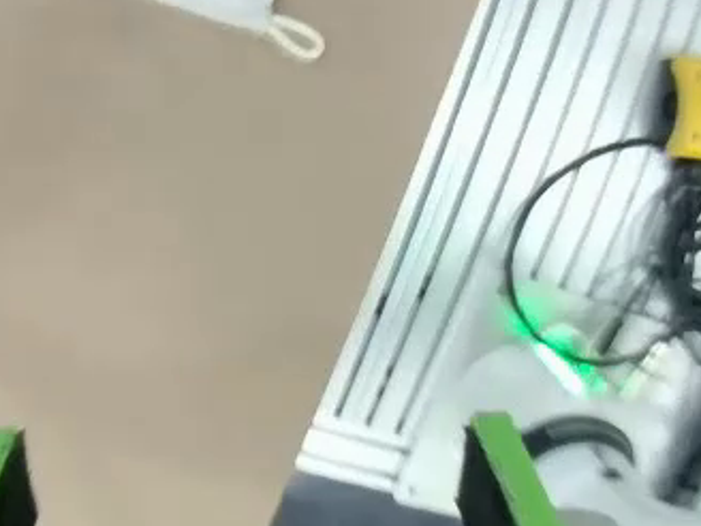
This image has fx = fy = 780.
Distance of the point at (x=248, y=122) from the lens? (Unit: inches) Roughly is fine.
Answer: 18
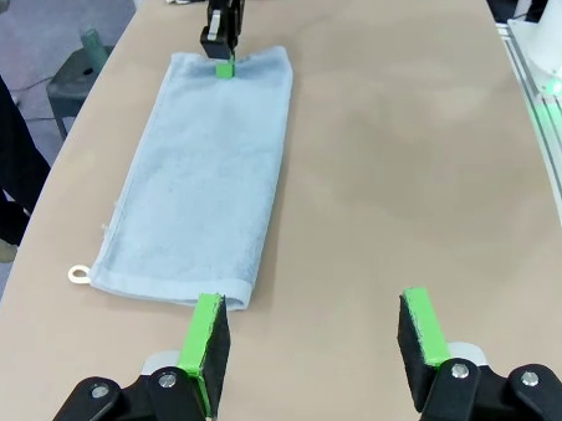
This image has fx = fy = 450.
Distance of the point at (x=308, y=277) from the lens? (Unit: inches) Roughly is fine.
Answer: 16
